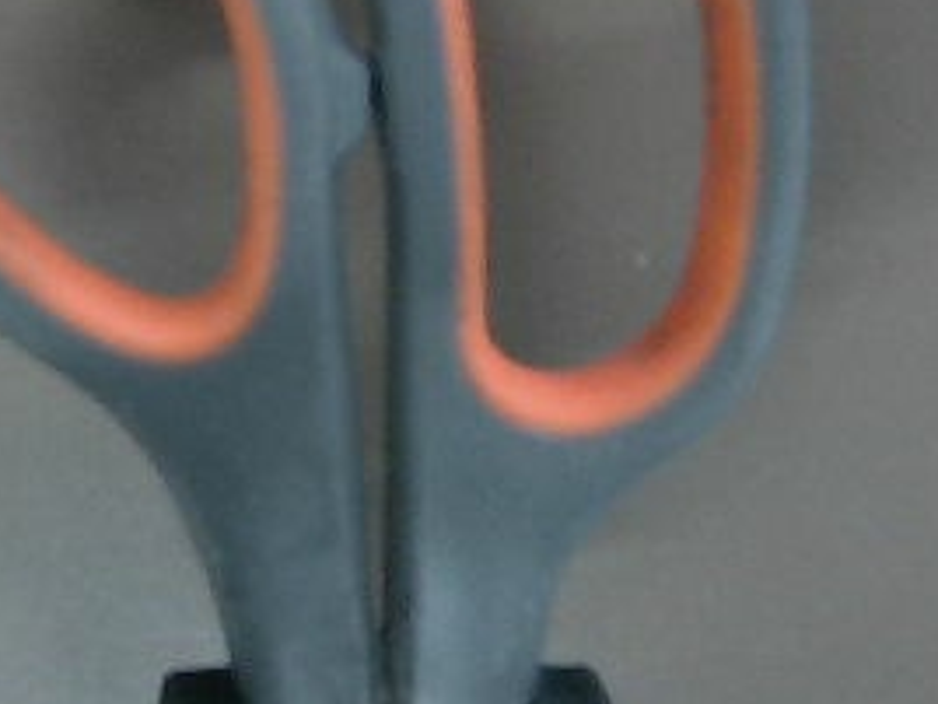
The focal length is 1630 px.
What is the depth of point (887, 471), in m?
0.170
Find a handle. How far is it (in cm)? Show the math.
Position in the image: (488, 422)
Edges: (389, 191), (804, 158)
Apparent size = sqrt((804 - 389)**2 + (191 - 158)**2) = 416 px
Real size ~ 4.1 cm
Depth = focal length * real size / apparent size = 1630 * 4.1 / 416 = 16.1 cm
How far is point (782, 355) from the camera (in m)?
0.167
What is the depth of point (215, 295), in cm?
14.7
